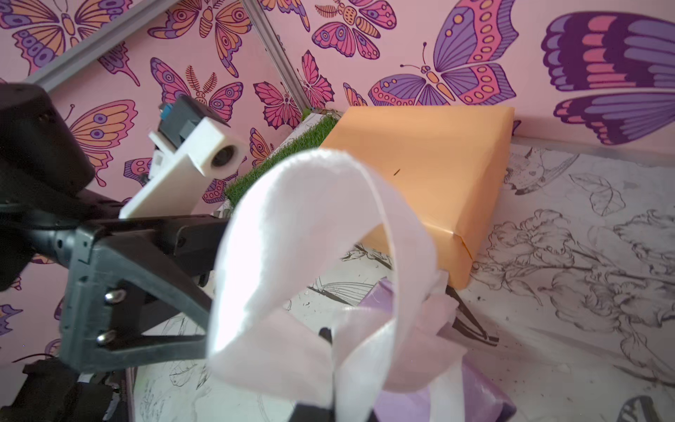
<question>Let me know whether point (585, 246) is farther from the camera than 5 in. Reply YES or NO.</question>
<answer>YES</answer>
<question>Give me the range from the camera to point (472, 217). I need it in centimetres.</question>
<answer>22.4 cm</answer>
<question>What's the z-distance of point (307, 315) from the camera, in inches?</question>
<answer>14.4 in</answer>
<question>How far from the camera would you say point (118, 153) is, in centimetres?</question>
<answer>56.2 cm</answer>
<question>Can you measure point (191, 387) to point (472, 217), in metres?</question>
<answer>0.472 m</answer>
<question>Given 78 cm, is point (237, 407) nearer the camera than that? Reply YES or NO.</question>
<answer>YES</answer>
